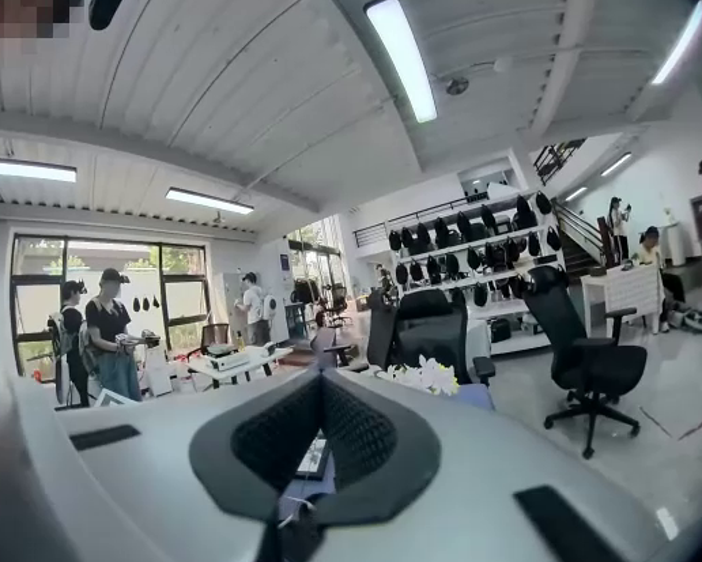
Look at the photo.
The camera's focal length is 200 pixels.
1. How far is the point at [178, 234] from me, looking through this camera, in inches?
121.2 in.
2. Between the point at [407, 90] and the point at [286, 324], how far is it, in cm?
457.5 cm.
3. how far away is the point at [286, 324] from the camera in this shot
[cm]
453.8 cm.
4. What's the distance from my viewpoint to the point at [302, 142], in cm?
198.7 cm.
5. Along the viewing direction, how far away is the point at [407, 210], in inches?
285.0 in.
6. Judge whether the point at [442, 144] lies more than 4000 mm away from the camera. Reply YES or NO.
NO.
